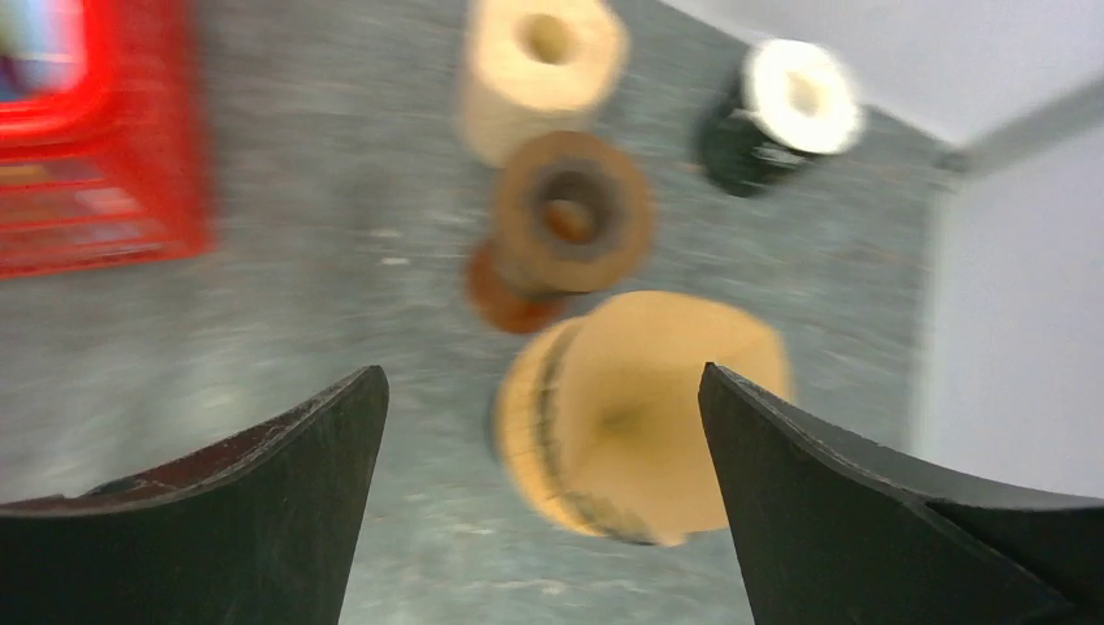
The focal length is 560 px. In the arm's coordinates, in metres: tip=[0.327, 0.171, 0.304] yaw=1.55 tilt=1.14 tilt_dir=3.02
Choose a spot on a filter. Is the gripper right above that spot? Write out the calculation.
Filter: at (788, 116)
Spot straight below the gripper: (461, 427)
Gap right in the picture ~ 0.237 m
Gap up in the picture ~ 0.233 m
Picture right, in the arm's axes = (cos(yaw), sin(yaw)) = (cos(1.55), sin(1.55)) = (0.021, 1.000)
Picture up, in the arm's axes = (-sin(yaw), cos(yaw)) = (-1.000, 0.021)
Move = gap right * picture right + gap up * picture up = 0.237 * (0.021, 1.000) + 0.233 * (-1.000, 0.021) = (-0.228, 0.242) m
Target = tip + move = (0.327, 0.171) + (-0.228, 0.242) = (0.099, 0.413) m
Distance to move = sqrt((-0.228)**2 + 0.242**2) = 0.332 m
Lined up (within 0.02 m)? 0.332 >= 0.02, so no
